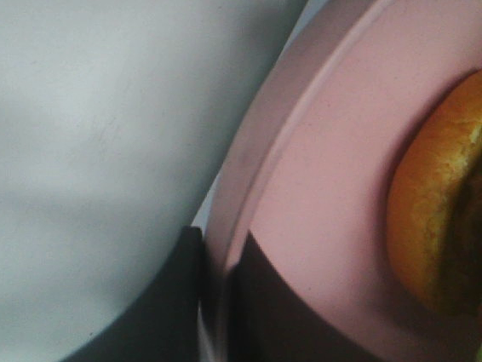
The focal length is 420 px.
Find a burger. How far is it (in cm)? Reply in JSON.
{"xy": [436, 204], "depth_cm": 12.7}
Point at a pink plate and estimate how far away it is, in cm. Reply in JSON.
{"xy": [320, 154], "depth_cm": 11.9}
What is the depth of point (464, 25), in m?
0.12
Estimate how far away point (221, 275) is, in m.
0.09
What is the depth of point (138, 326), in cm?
7.0
